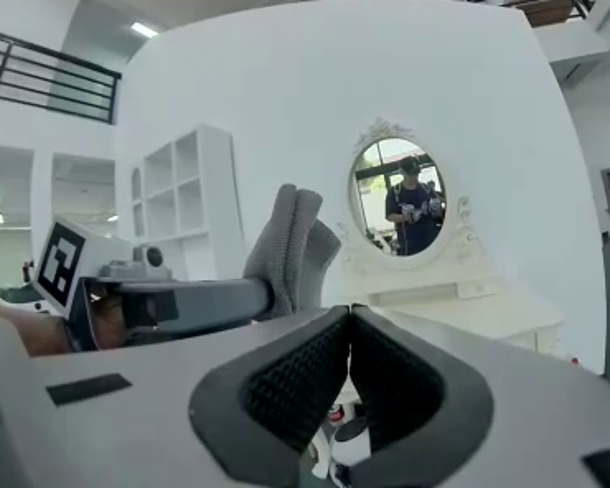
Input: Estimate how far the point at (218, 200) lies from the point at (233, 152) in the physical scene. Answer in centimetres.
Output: about 32.2 cm
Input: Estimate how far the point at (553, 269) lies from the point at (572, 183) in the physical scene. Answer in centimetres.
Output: about 38.1 cm
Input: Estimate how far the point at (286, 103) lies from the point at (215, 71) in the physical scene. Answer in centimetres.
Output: about 73.6 cm
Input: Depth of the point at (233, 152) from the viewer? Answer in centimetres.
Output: about 146.3 cm
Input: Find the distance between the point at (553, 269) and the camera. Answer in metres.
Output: about 0.754 m
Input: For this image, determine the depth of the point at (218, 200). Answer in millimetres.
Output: about 1397 mm
